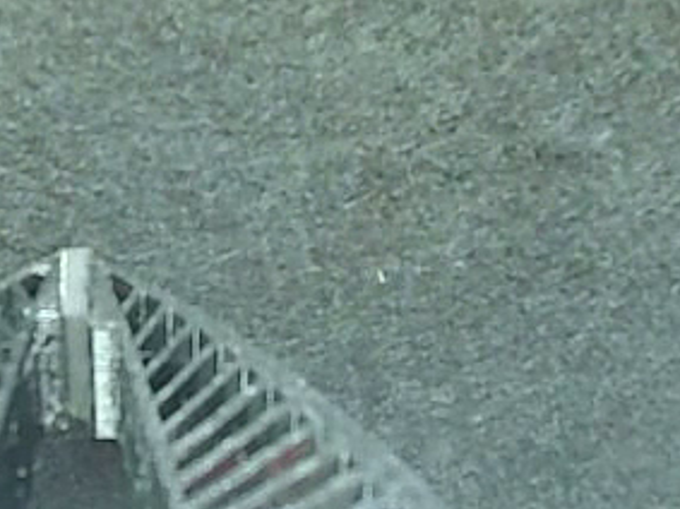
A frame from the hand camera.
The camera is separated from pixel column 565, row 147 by 13.9 centimeters.
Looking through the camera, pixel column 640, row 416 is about 14.2 centimeters away.
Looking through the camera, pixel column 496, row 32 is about 13.7 centimeters away.
